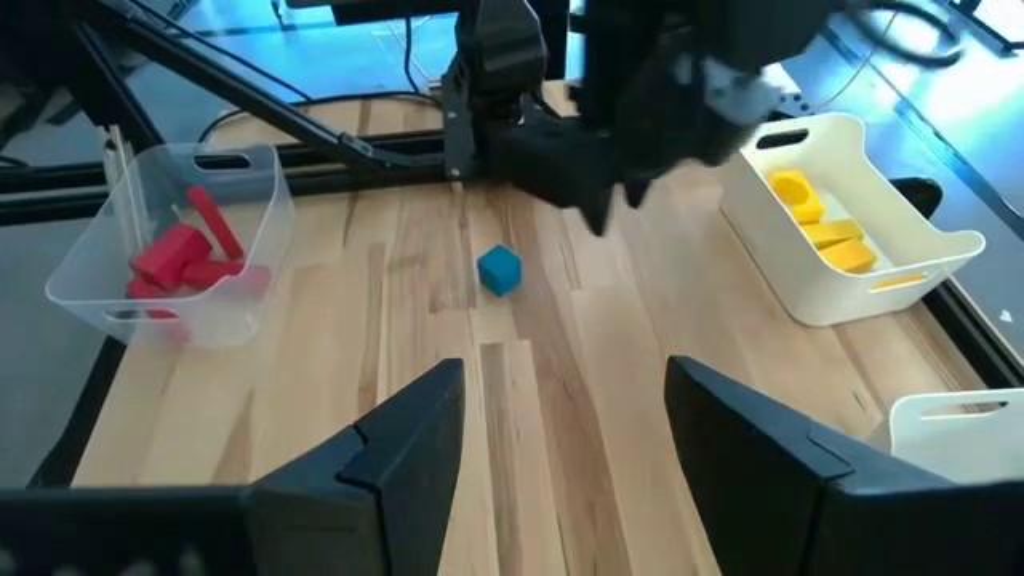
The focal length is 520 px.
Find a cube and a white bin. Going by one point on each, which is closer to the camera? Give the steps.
Cube: at (500, 268), depth: about 47.4 cm
White bin: at (840, 216), depth: about 53.6 cm
Depths: 47.4 < 53.6
Answer: cube
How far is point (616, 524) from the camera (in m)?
0.36
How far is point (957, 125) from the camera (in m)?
2.15
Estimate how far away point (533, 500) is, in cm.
37.5
